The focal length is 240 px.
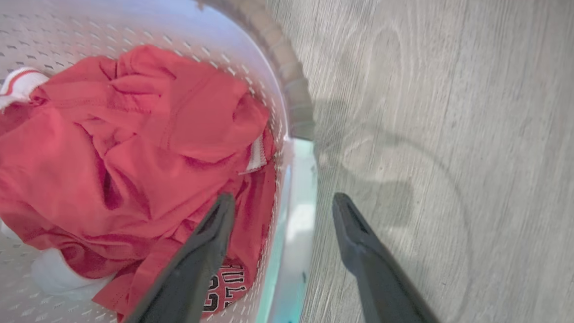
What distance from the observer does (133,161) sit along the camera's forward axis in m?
0.168

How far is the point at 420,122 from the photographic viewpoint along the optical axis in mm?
243

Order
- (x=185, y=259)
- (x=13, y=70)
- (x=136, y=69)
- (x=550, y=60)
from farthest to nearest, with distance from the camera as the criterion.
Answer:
(x=550, y=60)
(x=13, y=70)
(x=136, y=69)
(x=185, y=259)

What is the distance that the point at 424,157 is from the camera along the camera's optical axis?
24.4cm

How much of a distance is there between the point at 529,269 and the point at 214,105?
340 mm

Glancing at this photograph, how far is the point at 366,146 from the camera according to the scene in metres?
0.245

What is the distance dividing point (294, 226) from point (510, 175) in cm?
26.8

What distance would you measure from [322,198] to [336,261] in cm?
6.6

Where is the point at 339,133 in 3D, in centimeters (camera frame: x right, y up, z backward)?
(5.2, 2.8, -24.5)

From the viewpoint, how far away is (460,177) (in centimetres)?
24.4

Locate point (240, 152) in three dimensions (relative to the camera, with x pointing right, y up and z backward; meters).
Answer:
(-0.034, 0.007, -0.176)

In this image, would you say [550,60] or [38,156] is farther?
[550,60]

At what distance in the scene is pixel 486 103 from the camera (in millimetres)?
240

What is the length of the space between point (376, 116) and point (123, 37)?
0.218 metres

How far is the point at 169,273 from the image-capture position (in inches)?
2.66

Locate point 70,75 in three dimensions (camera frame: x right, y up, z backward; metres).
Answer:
(-0.161, 0.064, -0.171)

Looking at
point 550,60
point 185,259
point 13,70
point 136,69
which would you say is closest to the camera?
point 185,259

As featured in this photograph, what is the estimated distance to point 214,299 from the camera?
19.8cm

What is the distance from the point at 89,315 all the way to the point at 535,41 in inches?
18.80

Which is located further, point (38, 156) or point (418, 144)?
point (418, 144)

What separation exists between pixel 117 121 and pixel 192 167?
59 mm

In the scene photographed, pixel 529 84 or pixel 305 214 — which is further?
pixel 529 84

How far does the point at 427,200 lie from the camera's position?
0.807 ft
